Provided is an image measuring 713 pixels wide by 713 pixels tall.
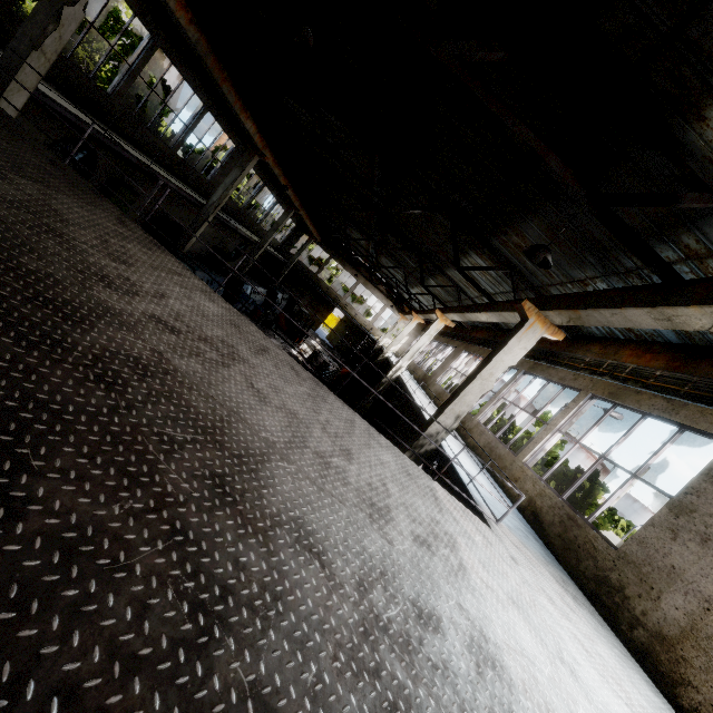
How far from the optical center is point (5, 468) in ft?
3.64

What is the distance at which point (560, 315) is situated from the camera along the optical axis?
7.32 meters

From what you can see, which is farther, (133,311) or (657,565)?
(657,565)

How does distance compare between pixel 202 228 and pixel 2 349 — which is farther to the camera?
pixel 202 228

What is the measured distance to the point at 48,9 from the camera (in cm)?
755

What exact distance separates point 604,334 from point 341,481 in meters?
11.2

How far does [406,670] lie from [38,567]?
1.55 m

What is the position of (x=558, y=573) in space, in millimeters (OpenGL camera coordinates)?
(3436, -3682, -6059)

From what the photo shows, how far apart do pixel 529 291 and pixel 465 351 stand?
956 cm

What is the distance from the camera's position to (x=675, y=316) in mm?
4637

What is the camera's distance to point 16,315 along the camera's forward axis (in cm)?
169

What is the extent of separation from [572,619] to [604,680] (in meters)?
0.93

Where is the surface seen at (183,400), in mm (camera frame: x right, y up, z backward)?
(-1035, -263, -2129)

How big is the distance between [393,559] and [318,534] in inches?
27.7

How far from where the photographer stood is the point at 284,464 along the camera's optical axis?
238cm

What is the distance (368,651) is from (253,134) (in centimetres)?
1883

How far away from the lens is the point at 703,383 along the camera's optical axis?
6945 millimetres

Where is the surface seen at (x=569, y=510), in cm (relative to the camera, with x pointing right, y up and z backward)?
(448, -324, -748)

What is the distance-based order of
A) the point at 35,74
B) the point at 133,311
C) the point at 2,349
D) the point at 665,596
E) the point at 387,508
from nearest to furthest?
the point at 2,349 < the point at 133,311 < the point at 387,508 < the point at 665,596 < the point at 35,74

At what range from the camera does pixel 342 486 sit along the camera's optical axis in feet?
9.00

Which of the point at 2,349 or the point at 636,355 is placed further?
the point at 636,355

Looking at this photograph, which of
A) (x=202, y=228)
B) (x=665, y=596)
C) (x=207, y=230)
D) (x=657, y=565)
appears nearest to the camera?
(x=665, y=596)

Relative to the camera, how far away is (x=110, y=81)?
23547mm
